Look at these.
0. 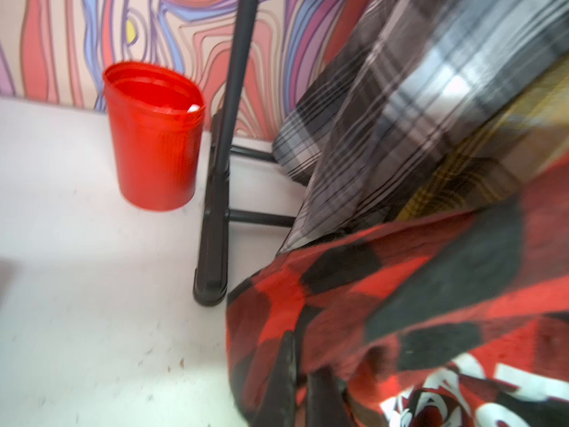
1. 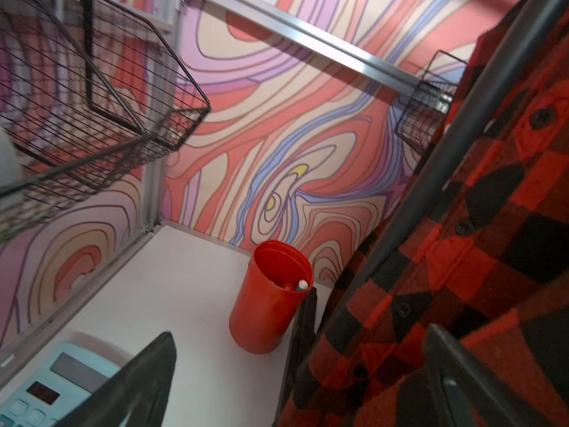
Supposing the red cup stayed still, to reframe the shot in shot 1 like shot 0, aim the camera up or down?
down
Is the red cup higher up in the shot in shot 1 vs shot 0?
no
